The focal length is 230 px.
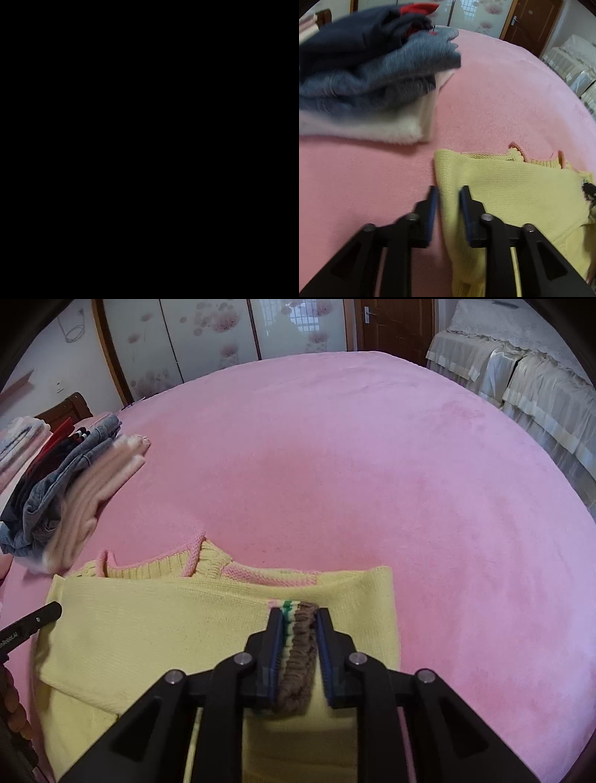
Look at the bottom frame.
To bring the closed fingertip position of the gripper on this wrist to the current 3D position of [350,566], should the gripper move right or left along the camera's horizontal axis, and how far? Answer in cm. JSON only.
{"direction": "right", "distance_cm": 2.9}

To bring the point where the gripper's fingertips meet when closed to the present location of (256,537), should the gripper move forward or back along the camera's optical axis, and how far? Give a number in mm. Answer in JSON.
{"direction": "forward", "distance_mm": 25}

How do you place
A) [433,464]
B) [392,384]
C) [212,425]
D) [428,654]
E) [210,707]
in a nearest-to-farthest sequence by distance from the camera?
[210,707]
[428,654]
[433,464]
[212,425]
[392,384]

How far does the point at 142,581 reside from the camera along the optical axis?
13.3 cm

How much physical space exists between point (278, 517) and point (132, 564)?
128 millimetres

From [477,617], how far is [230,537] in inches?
6.71

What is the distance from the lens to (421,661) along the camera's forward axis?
9.5cm

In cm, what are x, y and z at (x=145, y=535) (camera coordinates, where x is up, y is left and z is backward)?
(1.9, 14.3, -17.8)

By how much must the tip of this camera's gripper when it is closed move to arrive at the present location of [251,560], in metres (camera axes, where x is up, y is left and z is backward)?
(0.033, 0.032, -0.014)

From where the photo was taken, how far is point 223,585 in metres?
0.126

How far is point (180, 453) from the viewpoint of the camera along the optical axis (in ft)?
0.864

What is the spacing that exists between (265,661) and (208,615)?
56 mm

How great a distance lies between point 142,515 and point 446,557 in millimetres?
272

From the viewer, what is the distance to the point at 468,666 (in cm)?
8.6

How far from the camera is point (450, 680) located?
86mm

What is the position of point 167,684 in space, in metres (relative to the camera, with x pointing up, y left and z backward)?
(-0.045, 0.046, -0.060)

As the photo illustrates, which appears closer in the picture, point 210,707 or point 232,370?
point 210,707

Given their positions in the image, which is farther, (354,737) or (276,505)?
(276,505)

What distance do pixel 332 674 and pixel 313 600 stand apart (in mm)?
50

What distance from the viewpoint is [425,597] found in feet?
0.372

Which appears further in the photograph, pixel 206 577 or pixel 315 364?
pixel 315 364

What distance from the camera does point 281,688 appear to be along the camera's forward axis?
0.275ft

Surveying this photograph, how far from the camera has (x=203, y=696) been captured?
6.3 centimetres

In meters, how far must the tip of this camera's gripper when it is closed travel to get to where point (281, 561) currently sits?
0.037

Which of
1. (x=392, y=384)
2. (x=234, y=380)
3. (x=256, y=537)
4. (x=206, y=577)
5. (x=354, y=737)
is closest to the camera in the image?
(x=354, y=737)

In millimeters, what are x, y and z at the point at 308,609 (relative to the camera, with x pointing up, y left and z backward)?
(-27, -5, -111)

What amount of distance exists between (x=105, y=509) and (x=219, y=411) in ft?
0.865
